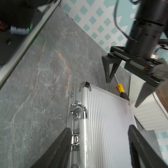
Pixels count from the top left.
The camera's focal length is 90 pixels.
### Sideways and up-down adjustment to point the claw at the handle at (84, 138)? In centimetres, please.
Left: 2.1 cm and down: 4.8 cm.

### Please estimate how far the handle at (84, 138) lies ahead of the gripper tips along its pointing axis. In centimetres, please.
3.0 cm.

